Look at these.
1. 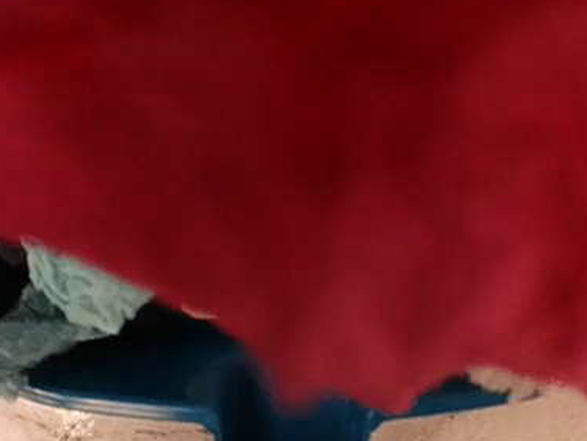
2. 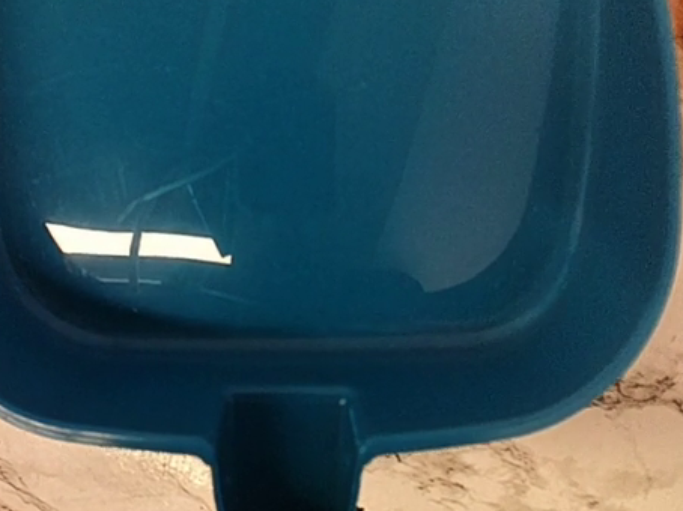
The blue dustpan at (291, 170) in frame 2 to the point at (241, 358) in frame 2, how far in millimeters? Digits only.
30
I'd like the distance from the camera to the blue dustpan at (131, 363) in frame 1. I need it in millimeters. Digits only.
74
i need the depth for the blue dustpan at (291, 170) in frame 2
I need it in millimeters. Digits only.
80
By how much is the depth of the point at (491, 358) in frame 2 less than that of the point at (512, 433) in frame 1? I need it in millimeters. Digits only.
54
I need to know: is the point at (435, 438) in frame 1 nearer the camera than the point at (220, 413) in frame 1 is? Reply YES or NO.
NO
